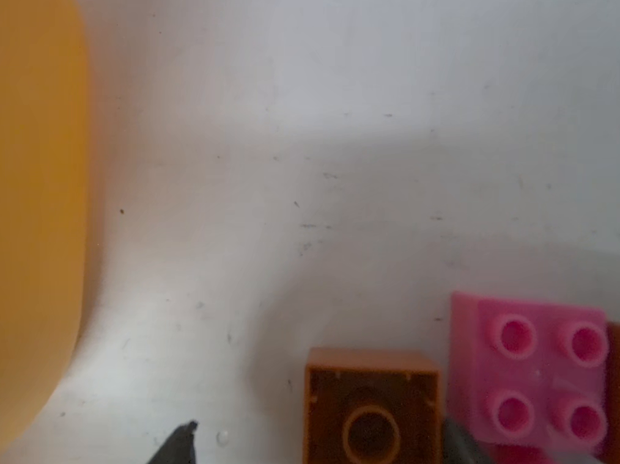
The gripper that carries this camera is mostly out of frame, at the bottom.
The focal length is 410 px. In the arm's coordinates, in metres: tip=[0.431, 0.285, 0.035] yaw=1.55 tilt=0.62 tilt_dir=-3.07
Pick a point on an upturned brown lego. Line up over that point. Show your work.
Upturned brown lego: pixel (370, 435)
Where the gripper would land: (323, 438)
Offset right in the picture: about 0.012 m
Offset up in the picture: about 0.001 m
Picture right, in the arm's axes = (cos(yaw), sin(yaw)) = (cos(1.55), sin(1.55)) = (0.021, 1.000)
Picture up, in the arm's axes = (-sin(yaw), cos(yaw)) = (-1.000, 0.021)
Move = offset right * picture right + offset up * picture up = 0.012 * (0.021, 1.000) + 0.001 * (-1.000, 0.021) = (-0.001, 0.012) m
Goal = tip + move = (0.431, 0.285) + (-0.001, 0.012) = (0.430, 0.297) m
Length of the move = sqrt((-0.001)^2 + 0.012^2) = 0.012 m
Lined up already (within 0.02 m)? 0.012 < 0.02, so yes
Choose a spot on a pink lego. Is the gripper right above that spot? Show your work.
Pink lego: pixel (529, 370)
Where the gripper would land: (323, 438)
Offset right in the picture: about 0.051 m
Offset up in the picture: about 0.016 m
Picture right, in the arm's axes = (cos(yaw), sin(yaw)) = (cos(1.55), sin(1.55)) = (0.021, 1.000)
Picture up, in the arm's axes = (-sin(yaw), cos(yaw)) = (-1.000, 0.021)
Move = offset right * picture right + offset up * picture up = 0.051 * (0.021, 1.000) + 0.016 * (-1.000, 0.021) = (-0.015, 0.051) m
Goal = tip + move = (0.431, 0.285) + (-0.015, 0.051) = (0.416, 0.336) m
Length of the move = sqrt((-0.015)^2 + 0.051^2) = 0.053 m
Lined up (within 0.02 m)? 0.053 >= 0.02, so no
